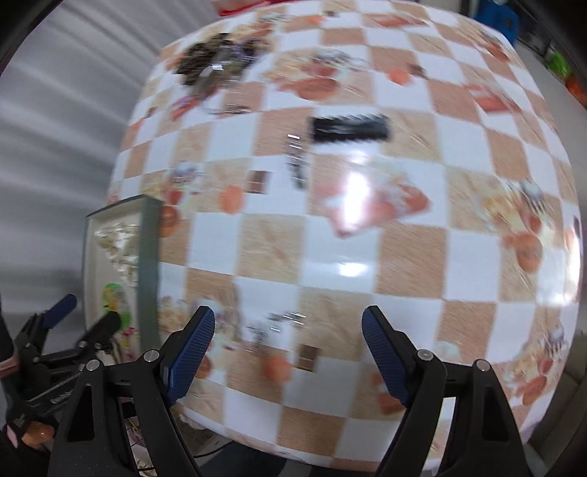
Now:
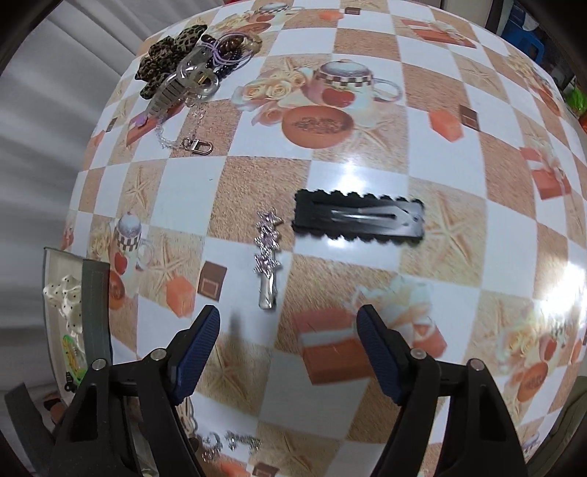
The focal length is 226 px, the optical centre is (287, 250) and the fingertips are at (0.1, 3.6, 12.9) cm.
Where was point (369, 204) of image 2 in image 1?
[355, 121]
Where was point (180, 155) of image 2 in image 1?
[224, 116]
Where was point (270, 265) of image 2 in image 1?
[298, 163]
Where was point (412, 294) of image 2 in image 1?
[396, 169]
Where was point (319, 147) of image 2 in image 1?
[320, 99]
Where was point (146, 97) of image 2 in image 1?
[188, 85]
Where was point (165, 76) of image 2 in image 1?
[202, 69]
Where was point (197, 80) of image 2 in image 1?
[230, 70]
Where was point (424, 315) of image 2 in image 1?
[406, 181]
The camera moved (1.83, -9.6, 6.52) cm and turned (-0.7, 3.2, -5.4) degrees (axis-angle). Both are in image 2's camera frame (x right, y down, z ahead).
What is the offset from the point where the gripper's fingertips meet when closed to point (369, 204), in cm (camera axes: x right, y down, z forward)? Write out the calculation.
Match in image 1: (355, 121)
Lens distortion: too large to triangulate
Depth by eye ~ 12.7 cm
Right of the camera ~ 4.9 cm
Down from the camera ~ -2.7 cm
From the fingertips = (right, down, depth) - fingertips = (4.9, -2.7, 12.7) - (0.1, 3.6, 12.9) = (4.8, -6.3, -0.2) cm
Between the fingers? no
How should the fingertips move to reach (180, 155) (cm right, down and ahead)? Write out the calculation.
Match in image 1: (224, 116)
Lens distortion: too large to triangulate
Depth by eye ~ 17.3 cm
Right of the camera ~ -9.6 cm
Down from the camera ~ -8.5 cm
From the fingertips = (right, down, depth) - fingertips = (-9.6, -8.5, 17.3) - (0.1, 3.6, 12.9) = (-9.7, -12.1, 4.4) cm
Between the fingers? no
